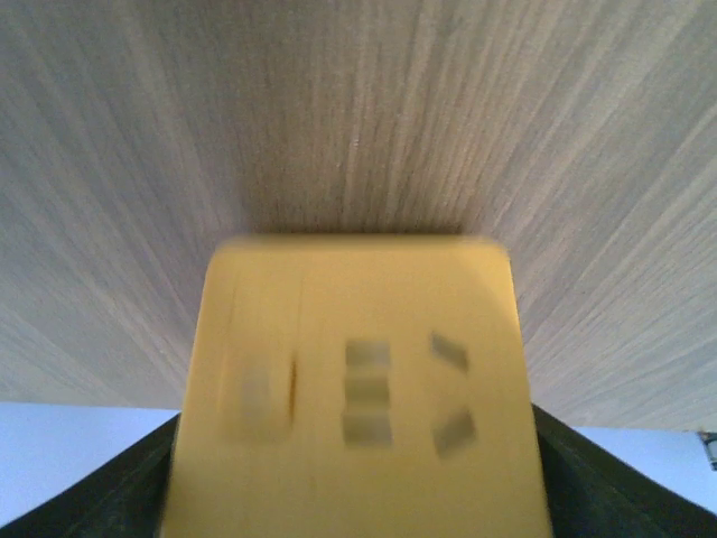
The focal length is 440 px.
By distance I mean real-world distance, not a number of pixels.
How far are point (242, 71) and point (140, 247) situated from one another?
0.059 meters

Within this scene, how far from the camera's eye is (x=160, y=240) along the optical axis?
0.104 meters

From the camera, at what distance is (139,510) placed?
65 millimetres

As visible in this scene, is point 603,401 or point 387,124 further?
point 603,401

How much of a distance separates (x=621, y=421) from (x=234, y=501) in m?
0.232

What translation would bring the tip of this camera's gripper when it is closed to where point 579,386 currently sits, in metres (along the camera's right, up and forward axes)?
(0.093, -0.013, 0.088)

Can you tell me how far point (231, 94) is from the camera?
0.228ft

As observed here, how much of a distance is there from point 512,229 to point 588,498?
0.054 m

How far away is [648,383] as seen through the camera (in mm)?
179

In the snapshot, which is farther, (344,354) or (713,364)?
(713,364)

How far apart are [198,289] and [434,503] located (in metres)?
0.085

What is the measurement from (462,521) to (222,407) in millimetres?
43

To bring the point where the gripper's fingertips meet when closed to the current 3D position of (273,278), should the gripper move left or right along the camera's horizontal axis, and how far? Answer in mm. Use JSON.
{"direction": "left", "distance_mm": 17}

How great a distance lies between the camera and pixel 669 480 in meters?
0.282

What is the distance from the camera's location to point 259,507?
67 mm

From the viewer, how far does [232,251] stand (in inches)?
3.46

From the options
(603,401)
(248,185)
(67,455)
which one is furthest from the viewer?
(67,455)

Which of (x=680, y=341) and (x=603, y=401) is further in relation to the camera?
(x=603, y=401)

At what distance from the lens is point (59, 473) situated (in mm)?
257

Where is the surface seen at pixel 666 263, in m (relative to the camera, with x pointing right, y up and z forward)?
(0.075, 0.002, 0.106)

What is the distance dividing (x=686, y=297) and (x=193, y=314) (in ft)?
0.466

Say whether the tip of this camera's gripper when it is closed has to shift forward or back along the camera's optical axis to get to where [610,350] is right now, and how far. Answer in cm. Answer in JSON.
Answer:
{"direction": "forward", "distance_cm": 5.5}

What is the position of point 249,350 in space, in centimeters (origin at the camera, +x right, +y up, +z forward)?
(-1.9, -1.4, 7.9)

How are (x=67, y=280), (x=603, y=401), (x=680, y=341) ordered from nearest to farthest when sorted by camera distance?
(x=67, y=280) < (x=680, y=341) < (x=603, y=401)

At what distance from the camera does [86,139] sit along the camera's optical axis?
0.256ft

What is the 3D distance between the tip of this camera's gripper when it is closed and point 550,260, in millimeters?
60

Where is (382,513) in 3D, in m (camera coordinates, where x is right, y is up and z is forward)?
(0.004, -0.037, 0.067)
